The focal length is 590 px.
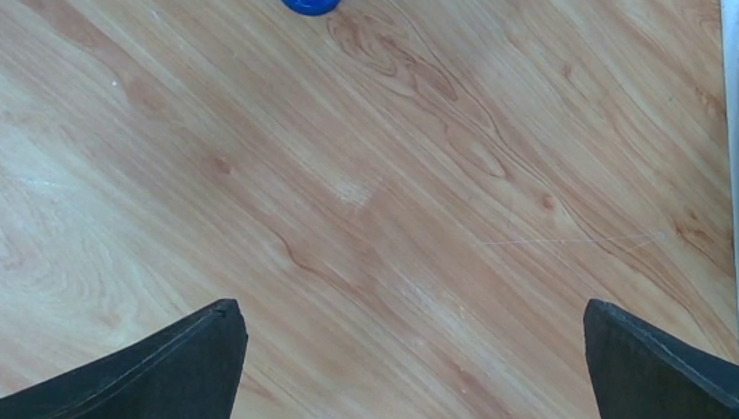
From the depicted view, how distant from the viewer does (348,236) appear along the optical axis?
31.5 centimetres

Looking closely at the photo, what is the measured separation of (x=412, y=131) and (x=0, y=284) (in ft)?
0.696

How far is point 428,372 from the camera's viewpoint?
0.314m

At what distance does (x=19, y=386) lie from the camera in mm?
272

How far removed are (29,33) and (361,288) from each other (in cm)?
20.0

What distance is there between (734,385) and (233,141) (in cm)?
26.5

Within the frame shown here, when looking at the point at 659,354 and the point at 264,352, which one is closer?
the point at 659,354

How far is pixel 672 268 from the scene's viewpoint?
35.8cm

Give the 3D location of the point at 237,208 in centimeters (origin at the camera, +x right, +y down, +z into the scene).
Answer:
(-6.5, 0.0, 30.5)

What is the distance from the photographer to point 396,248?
0.320 metres

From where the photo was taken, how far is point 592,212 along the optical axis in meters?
0.350

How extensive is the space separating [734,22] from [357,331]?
0.326 meters

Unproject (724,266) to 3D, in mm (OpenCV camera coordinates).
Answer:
(233, 37, 368)

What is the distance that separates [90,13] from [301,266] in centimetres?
15.9

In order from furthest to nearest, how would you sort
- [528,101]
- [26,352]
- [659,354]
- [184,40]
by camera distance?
1. [528,101]
2. [184,40]
3. [26,352]
4. [659,354]

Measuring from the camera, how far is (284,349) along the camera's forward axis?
30.0 cm

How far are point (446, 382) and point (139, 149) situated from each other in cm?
19.7

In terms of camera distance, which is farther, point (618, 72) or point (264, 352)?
point (618, 72)

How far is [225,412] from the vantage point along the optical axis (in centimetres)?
13.0

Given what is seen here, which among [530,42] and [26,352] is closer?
[26,352]

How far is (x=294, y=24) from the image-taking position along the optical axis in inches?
12.79

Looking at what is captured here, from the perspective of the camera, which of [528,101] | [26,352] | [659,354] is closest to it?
[659,354]

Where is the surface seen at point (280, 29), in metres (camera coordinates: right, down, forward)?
(-0.046, -0.094, 0.322)
